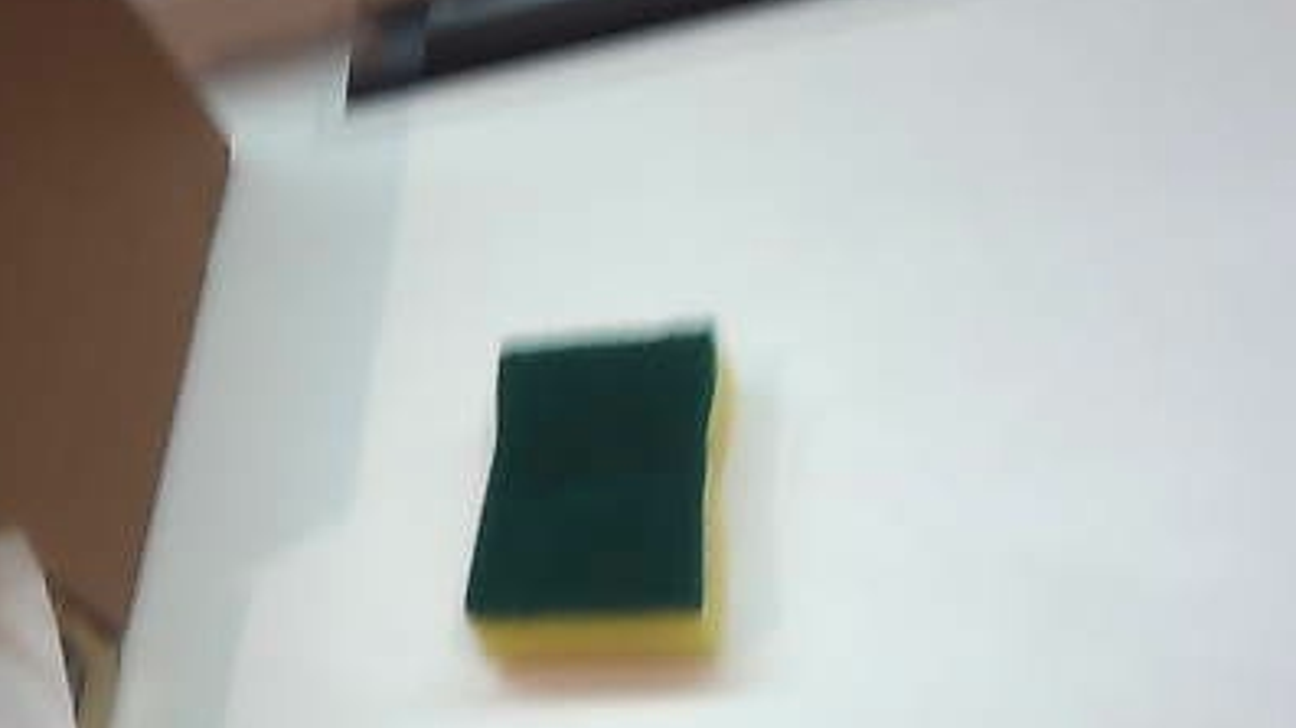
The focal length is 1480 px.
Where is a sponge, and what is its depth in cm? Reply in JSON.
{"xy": [599, 537], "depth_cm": 42.8}
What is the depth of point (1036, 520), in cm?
41.6
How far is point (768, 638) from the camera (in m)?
0.424
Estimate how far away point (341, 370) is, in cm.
53.6
